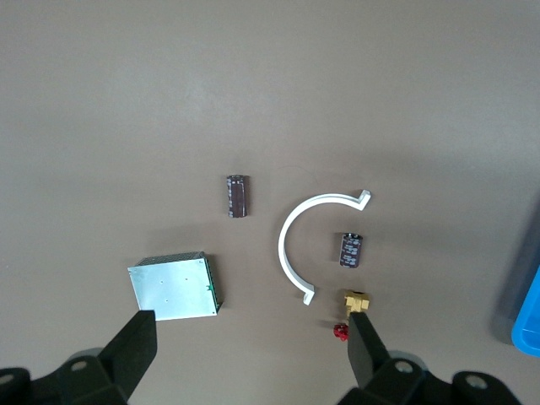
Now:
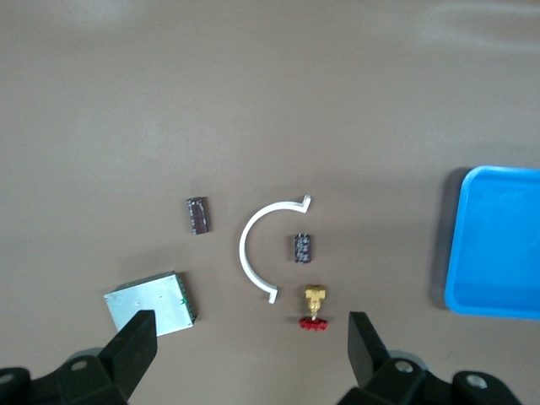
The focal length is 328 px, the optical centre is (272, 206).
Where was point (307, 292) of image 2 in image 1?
[348, 299]
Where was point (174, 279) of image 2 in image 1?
[202, 263]
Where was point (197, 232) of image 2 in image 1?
[234, 215]
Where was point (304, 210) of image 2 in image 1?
[360, 207]
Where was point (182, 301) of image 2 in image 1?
[208, 288]
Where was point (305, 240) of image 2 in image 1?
[356, 241]
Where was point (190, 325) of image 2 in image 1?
[214, 313]
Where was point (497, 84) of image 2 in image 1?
out of view
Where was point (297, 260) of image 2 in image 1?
[343, 262]
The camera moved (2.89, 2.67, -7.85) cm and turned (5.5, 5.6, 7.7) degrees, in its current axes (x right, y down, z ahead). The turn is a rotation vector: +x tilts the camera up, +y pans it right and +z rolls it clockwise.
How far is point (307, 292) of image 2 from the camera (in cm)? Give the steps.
In image 1: (348, 299)
Lens distortion: small
With the camera's turn undone = (348, 299) rotated by (-5.5, -5.6, -7.7) degrees = (331, 323)
Disparity in y = 323 - 292 = 31 px
Pixels from centre = 323 - 206 = 117 px
Depth = (focal length · move down - pixels from centre · move ahead) / disparity = (328 · 2.67 - 117 · (-7.85)) / 31 = (875.76 - (-918.45)) / 31 = 1794.21 / 31 = 57.9 cm
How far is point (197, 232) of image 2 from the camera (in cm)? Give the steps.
In image 1: (234, 215)
Lens distortion: small
With the camera's turn undone = (234, 215) rotated by (-5.5, -5.6, -7.7) degrees = (204, 254)
Disparity in y = 254 - 232 = 22 px
Pixels from centre = 254 - 206 = 48 px
Depth = (focal length · move down - pixels from centre · move ahead) / disparity = (328 · 2.67 - 48 · (-7.85)) / 22 = (875.76 - (-376.8)) / 22 = 1252.56 / 22 = 56.9 cm
